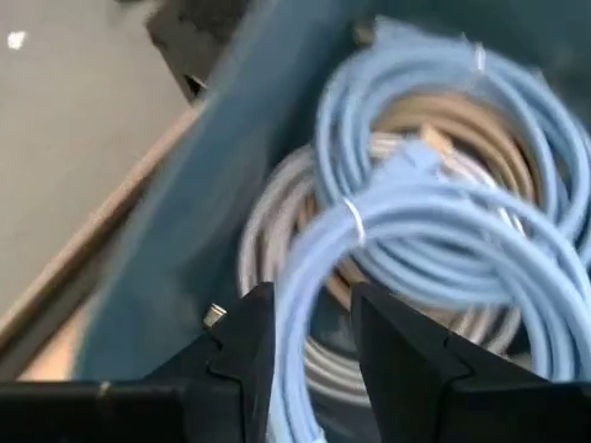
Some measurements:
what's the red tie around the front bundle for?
the tie is white, not red; it looks like it's holding the bundle together.

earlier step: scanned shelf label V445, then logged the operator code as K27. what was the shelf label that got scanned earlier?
the shelf label scanned earlier was V445.

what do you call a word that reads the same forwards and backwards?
it's called a palindrome, like "level".

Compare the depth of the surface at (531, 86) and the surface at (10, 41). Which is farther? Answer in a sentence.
Between the surface at (531, 86) and the surface at (10, 41), the one lying at greater depth is the surface at (10, 41).

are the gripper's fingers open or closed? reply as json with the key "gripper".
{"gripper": "open"}

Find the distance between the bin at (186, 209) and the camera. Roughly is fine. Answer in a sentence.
Judging by eye, the bin at (186, 209) is 133 mm from the camera.

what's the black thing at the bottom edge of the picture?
it's the gripper, with two black fingers pointing up into the view.

